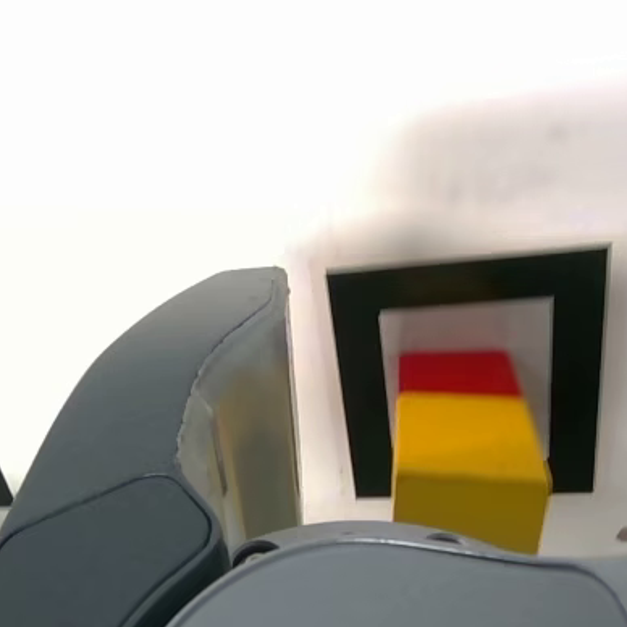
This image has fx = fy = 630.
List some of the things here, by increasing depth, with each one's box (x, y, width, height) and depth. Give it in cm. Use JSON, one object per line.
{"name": "yellow block", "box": [393, 393, 158, 160], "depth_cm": 17.7}
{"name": "red block", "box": [399, 351, 121, 45], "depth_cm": 22.4}

